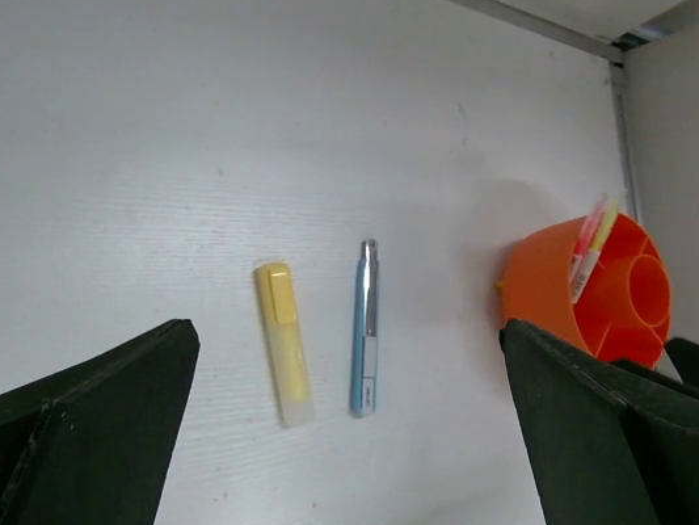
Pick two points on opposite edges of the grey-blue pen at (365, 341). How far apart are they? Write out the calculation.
Physical size ≈ 14.1 cm
Edges: (363, 415), (369, 239)
Size in the image = sqrt((369 - 363)^2 + (415 - 239)^2) = 176 px
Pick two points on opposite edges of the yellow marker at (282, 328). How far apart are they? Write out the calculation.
Physical size ≈ 11.8 cm
Edges: (270, 263), (301, 423)
Size in the image = sqrt((301 - 270)^2 + (423 - 263)^2) = 163 px
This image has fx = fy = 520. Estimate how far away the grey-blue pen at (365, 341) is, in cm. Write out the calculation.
Depth = focal length * physical size / size in the image = 520 * 14.1 / 176 = 41.7 cm
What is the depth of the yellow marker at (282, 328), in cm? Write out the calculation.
Depth = focal length * physical size / size in the image = 520 * 11.8 / 163 = 37.6 cm
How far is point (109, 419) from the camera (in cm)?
10.0
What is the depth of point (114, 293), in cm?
32.8
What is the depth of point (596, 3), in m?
0.586
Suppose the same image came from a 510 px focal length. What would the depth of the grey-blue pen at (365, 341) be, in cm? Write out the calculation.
Depth = focal length * physical size / size in the image = 510 * 14.1 / 176 = 40.9 cm
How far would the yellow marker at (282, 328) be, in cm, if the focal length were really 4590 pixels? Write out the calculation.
Depth = focal length * physical size / size in the image = 4590 * 11.8 / 163 = 332.3 cm
